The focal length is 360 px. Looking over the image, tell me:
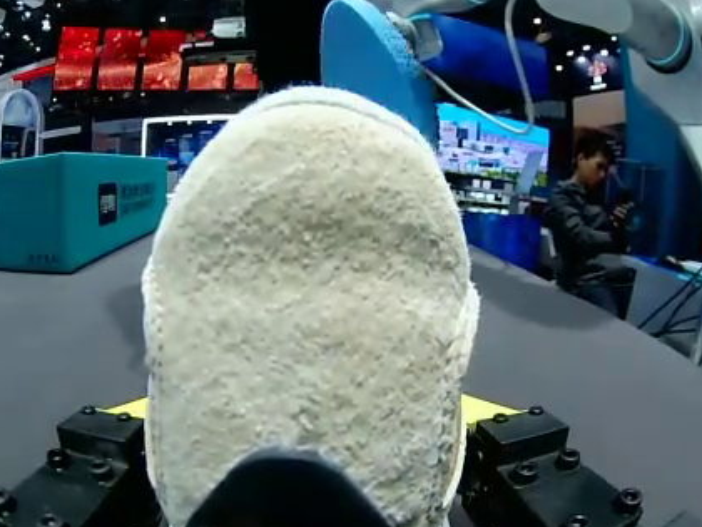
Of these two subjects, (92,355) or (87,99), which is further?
(87,99)

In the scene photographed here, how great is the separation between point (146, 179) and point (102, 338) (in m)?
0.417

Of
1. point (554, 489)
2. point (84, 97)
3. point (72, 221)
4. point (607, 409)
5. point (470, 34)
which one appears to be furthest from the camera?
point (84, 97)

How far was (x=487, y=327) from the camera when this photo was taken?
277 millimetres

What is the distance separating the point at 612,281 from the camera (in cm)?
111.5

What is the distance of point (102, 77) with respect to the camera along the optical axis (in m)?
3.543

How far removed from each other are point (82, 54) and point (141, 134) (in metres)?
1.666

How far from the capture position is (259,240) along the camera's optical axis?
5.5 cm

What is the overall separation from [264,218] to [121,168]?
1.640 feet

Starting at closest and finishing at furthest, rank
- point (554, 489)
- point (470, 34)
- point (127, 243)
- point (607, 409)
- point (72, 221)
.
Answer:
point (554, 489)
point (607, 409)
point (72, 221)
point (127, 243)
point (470, 34)

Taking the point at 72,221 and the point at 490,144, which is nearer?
the point at 72,221

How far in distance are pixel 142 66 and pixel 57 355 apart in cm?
529.1

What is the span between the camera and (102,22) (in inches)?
122.74

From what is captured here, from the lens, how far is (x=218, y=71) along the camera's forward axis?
13.591ft

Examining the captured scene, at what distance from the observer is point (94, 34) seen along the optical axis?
321.6cm

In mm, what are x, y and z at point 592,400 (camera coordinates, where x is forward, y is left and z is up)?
(167, -149, -82)

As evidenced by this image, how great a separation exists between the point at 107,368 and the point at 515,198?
286.0cm

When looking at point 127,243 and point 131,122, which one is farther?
point 131,122

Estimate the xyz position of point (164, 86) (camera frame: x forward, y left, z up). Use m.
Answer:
(3.959, 2.535, 2.474)

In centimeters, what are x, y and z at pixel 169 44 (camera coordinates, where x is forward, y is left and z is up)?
(378.4, 248.2, 309.6)

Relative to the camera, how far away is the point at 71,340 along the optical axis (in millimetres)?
185

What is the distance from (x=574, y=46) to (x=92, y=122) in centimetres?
636.1

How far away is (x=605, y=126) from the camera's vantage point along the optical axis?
10.173 ft
